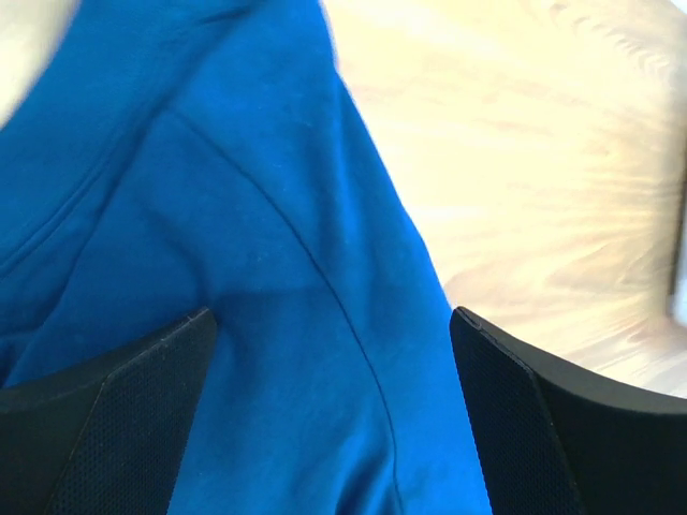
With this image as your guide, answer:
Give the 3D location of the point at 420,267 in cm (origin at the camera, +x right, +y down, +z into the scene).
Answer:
(3.4, 0.2, 19.7)

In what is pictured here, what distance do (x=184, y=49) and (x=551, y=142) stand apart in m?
0.228

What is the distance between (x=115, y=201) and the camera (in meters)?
0.128

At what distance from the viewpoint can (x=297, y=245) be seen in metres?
0.163

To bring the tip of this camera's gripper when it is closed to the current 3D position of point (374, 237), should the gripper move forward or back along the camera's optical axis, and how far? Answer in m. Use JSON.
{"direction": "forward", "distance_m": 0.031}

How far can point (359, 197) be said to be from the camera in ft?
0.576

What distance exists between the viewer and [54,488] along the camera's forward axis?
71 millimetres

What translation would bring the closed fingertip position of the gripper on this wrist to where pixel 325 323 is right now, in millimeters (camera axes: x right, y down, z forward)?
(-2, 6, 24)

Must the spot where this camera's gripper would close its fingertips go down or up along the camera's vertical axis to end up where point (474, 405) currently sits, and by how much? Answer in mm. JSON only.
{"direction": "down", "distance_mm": 23}

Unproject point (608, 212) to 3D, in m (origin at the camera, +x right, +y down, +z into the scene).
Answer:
(0.206, -0.039, 0.328)

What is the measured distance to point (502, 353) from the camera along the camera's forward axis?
10.0cm

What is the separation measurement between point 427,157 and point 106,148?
139 millimetres

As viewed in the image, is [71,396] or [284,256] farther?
[284,256]

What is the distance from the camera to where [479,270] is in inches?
9.50

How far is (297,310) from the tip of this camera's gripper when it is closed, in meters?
0.021

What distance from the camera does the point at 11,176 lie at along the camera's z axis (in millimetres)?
111

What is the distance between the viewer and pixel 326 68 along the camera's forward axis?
16.0 cm

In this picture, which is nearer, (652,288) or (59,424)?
(59,424)

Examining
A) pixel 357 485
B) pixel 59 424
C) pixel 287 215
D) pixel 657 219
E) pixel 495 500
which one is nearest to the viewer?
pixel 59 424

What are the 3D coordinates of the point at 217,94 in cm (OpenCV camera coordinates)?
(-4.3, -5.6, 14.0)

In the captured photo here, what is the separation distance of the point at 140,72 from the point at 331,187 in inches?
2.92

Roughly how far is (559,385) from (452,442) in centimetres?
16.0

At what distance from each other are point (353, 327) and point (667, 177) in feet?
1.248

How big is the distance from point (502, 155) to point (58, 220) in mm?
217

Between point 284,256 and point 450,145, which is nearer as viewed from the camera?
point 284,256

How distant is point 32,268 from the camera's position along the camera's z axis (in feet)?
0.385

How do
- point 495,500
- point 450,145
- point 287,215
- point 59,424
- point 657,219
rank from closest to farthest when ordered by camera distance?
point 59,424 → point 495,500 → point 287,215 → point 450,145 → point 657,219
